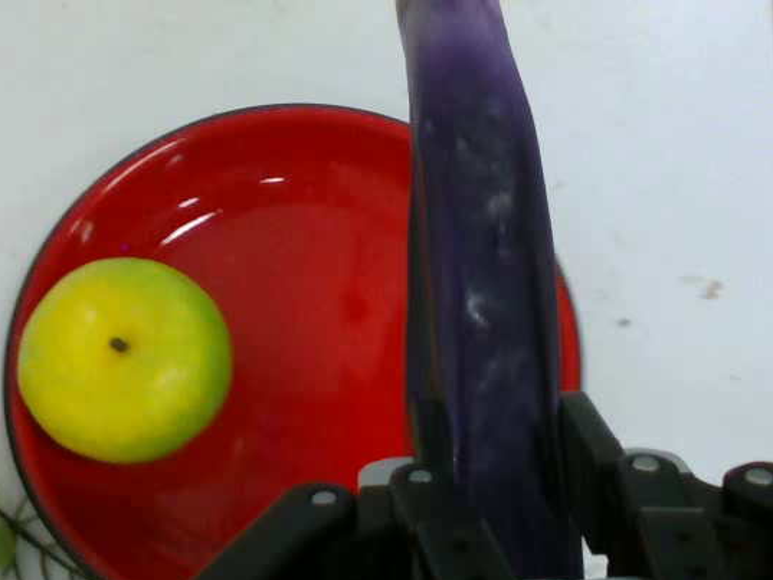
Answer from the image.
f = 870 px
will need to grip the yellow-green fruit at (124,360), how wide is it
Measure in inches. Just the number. 3.1
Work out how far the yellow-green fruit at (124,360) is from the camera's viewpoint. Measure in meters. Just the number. 0.327
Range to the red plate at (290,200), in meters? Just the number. 0.418
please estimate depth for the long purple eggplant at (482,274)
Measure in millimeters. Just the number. 191
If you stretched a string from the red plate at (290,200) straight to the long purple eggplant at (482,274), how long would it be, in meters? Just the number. 0.241
